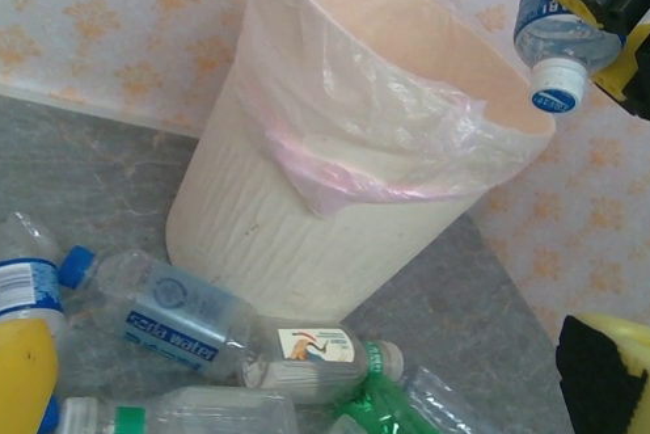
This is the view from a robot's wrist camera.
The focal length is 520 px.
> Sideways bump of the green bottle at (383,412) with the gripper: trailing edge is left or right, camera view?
left
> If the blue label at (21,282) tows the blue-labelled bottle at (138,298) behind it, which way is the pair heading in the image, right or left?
left
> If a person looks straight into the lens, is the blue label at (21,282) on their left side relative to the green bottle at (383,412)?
no
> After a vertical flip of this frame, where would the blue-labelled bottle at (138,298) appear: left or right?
left
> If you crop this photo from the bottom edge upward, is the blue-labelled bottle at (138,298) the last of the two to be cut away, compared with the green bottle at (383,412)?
yes
